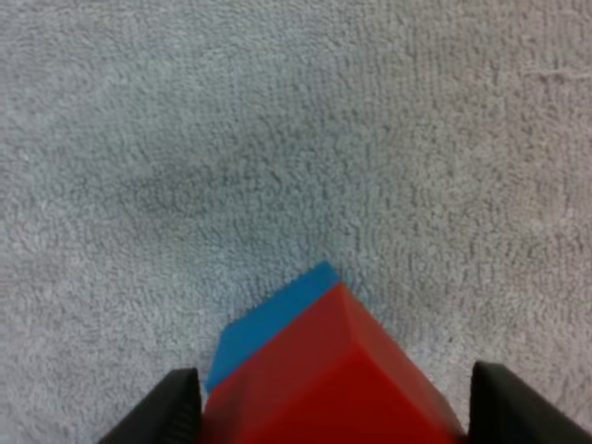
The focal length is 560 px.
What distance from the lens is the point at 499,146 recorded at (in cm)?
16.9

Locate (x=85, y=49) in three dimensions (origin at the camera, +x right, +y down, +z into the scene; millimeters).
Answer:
(-58, -49, 152)

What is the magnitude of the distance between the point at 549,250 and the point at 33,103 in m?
0.158

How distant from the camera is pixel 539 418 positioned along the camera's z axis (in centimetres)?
8.8

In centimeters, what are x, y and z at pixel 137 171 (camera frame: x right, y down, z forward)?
(-4.7, -1.7, 16.1)

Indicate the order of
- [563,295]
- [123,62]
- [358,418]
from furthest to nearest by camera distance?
[563,295], [123,62], [358,418]

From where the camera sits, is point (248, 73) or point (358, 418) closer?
point (358, 418)

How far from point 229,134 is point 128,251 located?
0.150ft

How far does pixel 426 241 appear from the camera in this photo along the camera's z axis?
17.4cm

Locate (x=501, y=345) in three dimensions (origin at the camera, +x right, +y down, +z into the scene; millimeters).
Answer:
(65, 37, 184)

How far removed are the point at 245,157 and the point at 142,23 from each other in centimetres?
4.5

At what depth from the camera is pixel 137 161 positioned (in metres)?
0.160

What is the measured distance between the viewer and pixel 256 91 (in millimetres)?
159

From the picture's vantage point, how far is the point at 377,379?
0.323ft

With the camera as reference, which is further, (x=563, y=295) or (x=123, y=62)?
(x=563, y=295)

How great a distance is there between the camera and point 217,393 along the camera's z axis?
0.125 m

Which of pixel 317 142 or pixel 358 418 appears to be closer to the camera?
pixel 358 418

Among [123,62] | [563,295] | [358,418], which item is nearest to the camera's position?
[358,418]

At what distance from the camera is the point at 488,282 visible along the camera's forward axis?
0.586 feet

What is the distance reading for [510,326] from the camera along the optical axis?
183 millimetres

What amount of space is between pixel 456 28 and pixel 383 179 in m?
0.047

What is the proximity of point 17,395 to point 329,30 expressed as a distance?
143mm
